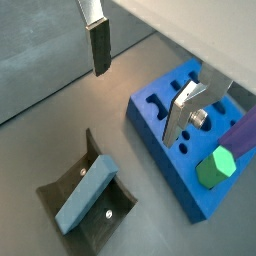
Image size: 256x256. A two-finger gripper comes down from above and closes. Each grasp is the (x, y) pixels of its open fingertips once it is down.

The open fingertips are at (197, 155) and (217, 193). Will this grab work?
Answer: Yes

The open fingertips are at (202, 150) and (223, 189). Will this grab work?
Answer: Yes

